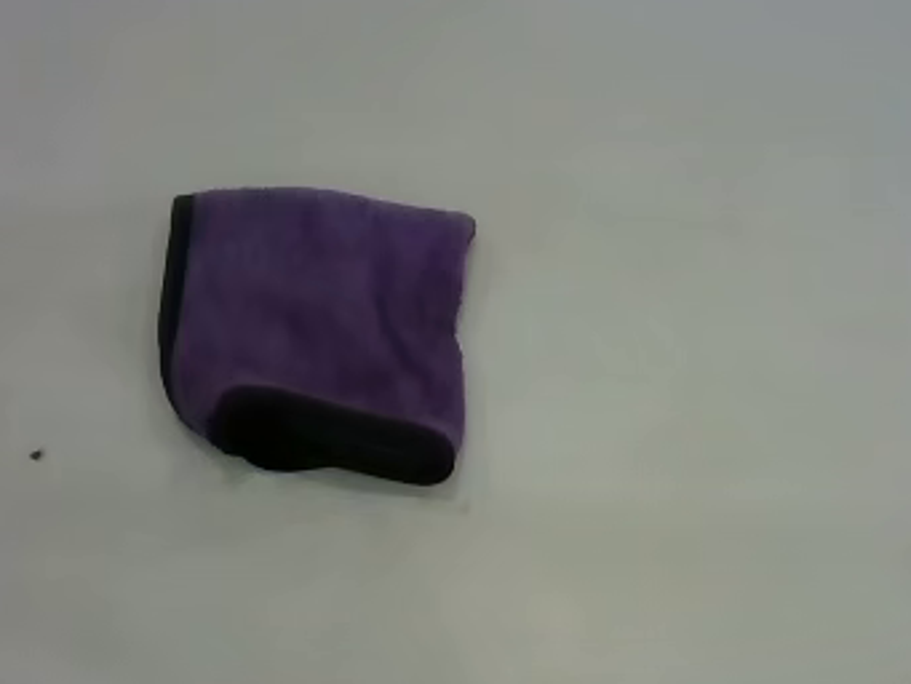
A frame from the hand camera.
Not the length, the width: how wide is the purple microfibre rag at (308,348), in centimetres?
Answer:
10.7
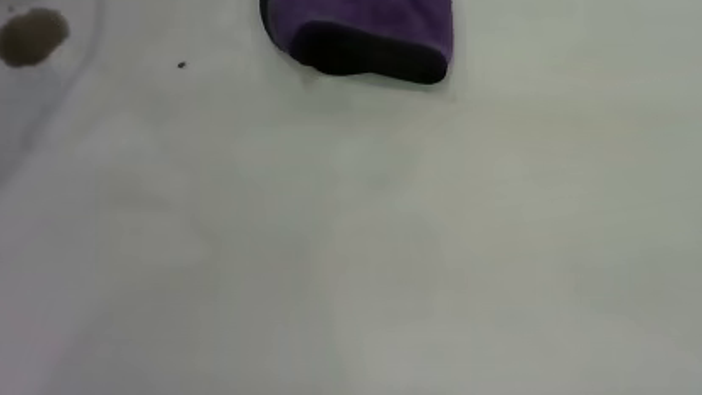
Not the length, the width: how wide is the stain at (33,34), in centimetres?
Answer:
3.9
